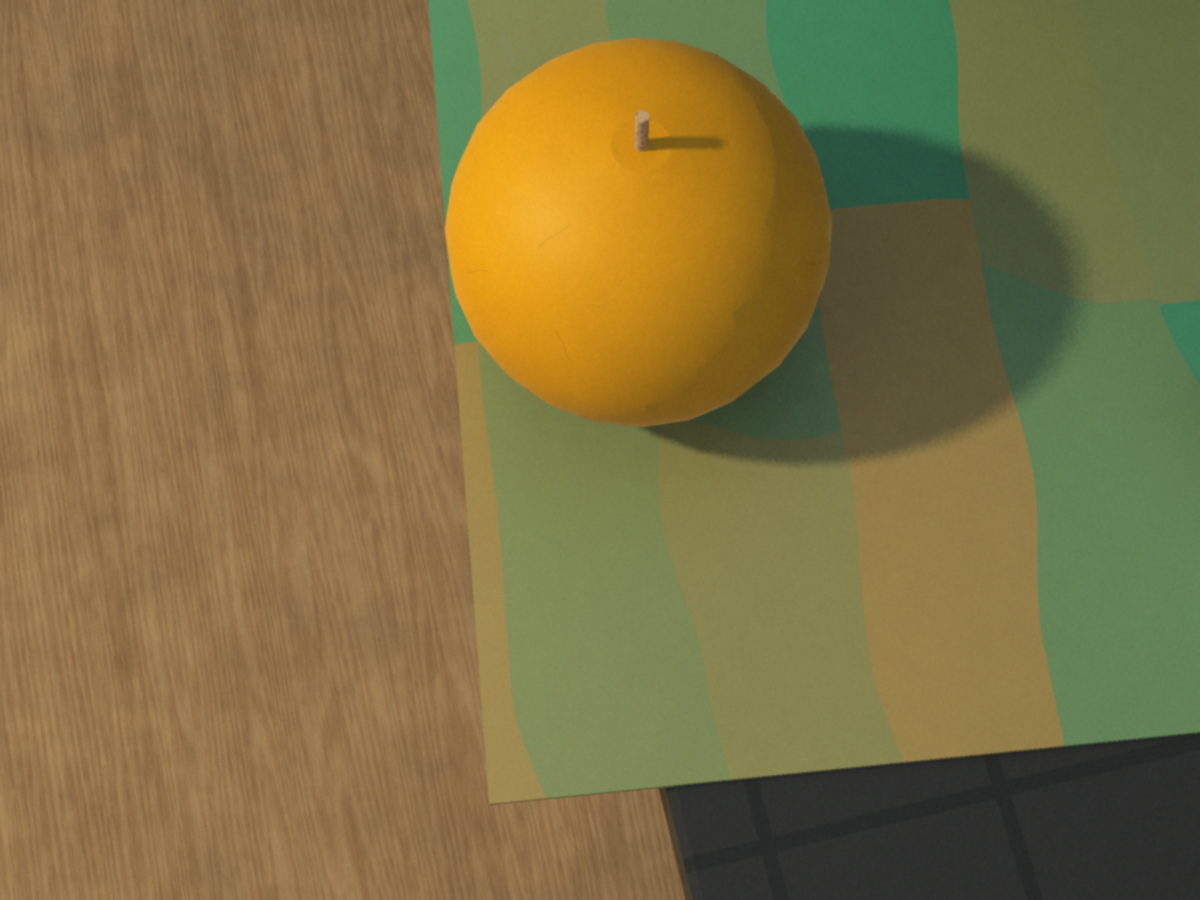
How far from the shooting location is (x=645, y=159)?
29.9 cm

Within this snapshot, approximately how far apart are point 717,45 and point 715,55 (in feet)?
0.234

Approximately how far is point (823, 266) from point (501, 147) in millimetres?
67

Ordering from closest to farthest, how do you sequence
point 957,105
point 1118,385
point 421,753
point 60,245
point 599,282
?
point 599,282 < point 1118,385 < point 957,105 < point 421,753 < point 60,245

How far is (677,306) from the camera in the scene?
0.301 metres

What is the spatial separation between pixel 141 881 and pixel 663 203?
3.391ft

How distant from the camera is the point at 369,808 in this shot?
1.220 metres

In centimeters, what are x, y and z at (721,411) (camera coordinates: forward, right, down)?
(35.9, 2.6, -0.8)

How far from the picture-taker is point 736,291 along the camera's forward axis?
0.303m

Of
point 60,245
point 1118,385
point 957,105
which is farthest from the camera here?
point 60,245

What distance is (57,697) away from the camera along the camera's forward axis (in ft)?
4.098

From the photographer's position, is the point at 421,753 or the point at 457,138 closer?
the point at 457,138

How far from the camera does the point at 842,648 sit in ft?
1.121

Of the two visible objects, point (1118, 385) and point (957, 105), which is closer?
point (1118, 385)

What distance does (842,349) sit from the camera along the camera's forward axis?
0.364m

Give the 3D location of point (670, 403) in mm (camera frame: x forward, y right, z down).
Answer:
(318, 14, -9)

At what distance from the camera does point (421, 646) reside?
4.135 ft

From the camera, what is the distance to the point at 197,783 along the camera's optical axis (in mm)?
1227

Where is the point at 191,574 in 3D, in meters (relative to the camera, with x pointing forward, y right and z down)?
(1.280, -0.316, 0.096)

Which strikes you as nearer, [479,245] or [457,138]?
[479,245]

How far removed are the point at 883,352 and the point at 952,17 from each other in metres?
0.088

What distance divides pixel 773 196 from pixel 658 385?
4.1 cm

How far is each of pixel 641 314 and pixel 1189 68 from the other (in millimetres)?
169
